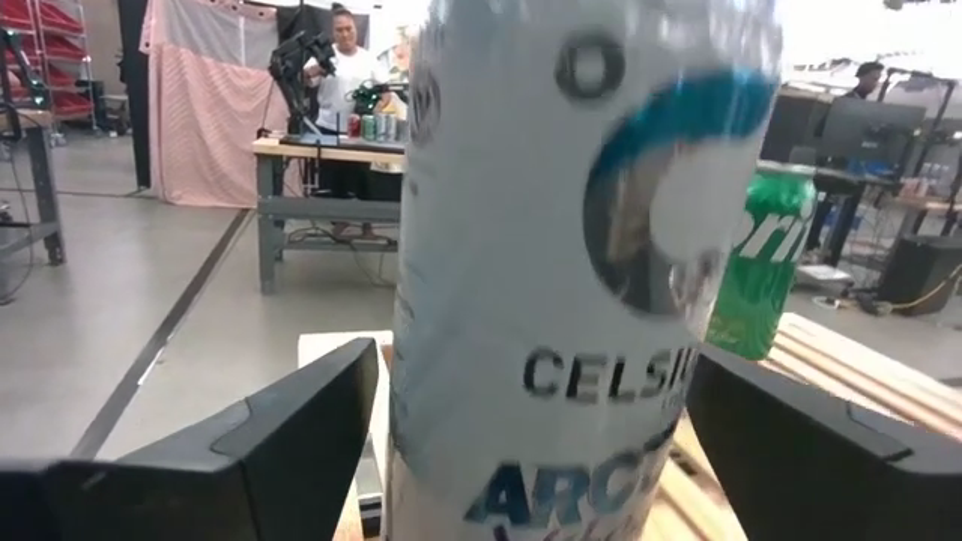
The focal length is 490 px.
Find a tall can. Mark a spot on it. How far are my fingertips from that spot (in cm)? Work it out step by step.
Where the fingertips would meet: at (530, 360), depth ~ 11.0 cm
Tall can: at (568, 224), depth ~ 6.6 cm
Forward = object depth - fingertip depth = 6.6 - 11.0 = -4.4 cm
Right of the fingertips ~ 0.1 cm
Down from the fingertips ~ -2.6 cm
Distance = sqrt(forward**2 + right**2 + down**2) = sqrt((-4.4)**2 + 0.1**2 + (-2.6)**2) = 5.1 cm
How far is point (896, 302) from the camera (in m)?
3.676
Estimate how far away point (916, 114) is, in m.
3.647
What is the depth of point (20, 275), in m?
2.575
